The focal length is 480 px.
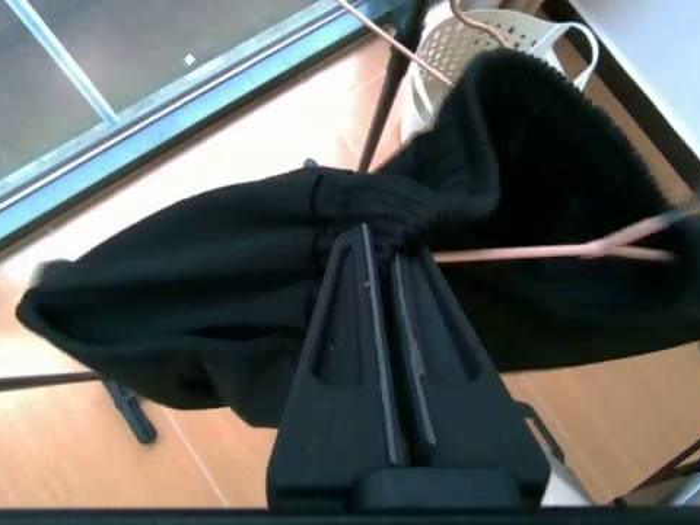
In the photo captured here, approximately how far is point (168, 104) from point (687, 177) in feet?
4.850

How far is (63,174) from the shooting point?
1.211 m

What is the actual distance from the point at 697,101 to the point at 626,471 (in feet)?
3.255

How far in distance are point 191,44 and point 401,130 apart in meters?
0.587

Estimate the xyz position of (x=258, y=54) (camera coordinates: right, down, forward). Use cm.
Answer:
(-24.8, -57.2, 129.5)

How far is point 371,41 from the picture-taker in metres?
1.436

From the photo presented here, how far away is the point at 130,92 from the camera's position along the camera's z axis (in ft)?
3.777

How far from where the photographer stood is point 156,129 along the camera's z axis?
125.0 cm

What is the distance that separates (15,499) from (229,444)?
0.513 m

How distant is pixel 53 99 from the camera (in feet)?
3.334

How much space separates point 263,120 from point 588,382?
115.0 cm

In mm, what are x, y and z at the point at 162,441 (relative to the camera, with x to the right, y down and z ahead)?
(-462, 442, 1166)

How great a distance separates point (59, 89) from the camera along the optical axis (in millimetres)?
1004

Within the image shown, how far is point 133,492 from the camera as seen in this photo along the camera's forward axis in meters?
1.135

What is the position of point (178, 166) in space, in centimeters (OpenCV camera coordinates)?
(-46.9, -26.4, 129.9)

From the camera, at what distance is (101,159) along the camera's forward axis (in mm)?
1227

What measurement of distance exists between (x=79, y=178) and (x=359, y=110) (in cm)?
78.1

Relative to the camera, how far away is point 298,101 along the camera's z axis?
1367 mm
